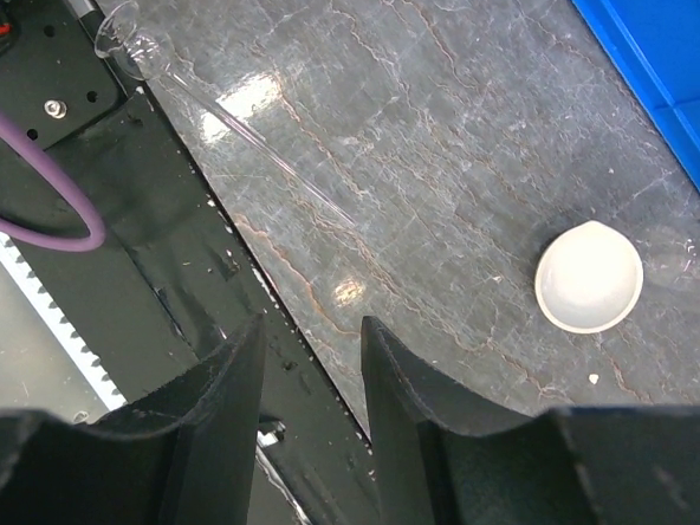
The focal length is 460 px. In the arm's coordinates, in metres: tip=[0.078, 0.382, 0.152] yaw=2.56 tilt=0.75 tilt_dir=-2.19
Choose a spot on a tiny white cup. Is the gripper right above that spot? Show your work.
Tiny white cup: pixel (588, 279)
Where the gripper would land: (307, 270)
Gap right in the image ≈ 0.171 m
Gap up in the image ≈ -0.005 m
Image right, in the arm's axes = (cos(yaw), sin(yaw)) = (cos(2.56), sin(2.56)) = (-0.836, 0.549)
Image up, in the arm's axes = (-sin(yaw), cos(yaw)) = (-0.549, -0.836)
Move = gap right · image right + gap up · image up = 0.171 · (-0.836, 0.549) + (-0.005) · (-0.549, -0.836) = (-0.140, 0.098) m
Goal = tip + move = (0.078, 0.382) + (-0.140, 0.098) = (-0.062, 0.480) m
Length of the move = √((-0.140)² + 0.098²) = 0.171 m
Lined up (within 0.02 m)? 0.171 ≥ 0.02, so no
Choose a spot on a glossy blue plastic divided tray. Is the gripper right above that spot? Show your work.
Glossy blue plastic divided tray: pixel (643, 19)
Where the gripper would land: (307, 270)
Gap right in the image ≈ 0.174 m
Gap up in the image ≈ 0.136 m
Image right, in the arm's axes = (cos(yaw), sin(yaw)) = (cos(2.56), sin(2.56)) = (-0.836, 0.549)
Image up, in the arm's axes = (-sin(yaw), cos(yaw)) = (-0.549, -0.836)
Move = gap right · image right + gap up · image up = 0.174 · (-0.836, 0.549) + 0.136 · (-0.549, -0.836) = (-0.220, -0.018) m
Goal = tip + move = (0.078, 0.382) + (-0.220, -0.018) = (-0.142, 0.364) m
Length of the move = √((-0.220)² + (-0.018)²) = 0.221 m
Lined up (within 0.02 m)? 0.221 ≥ 0.02, so no
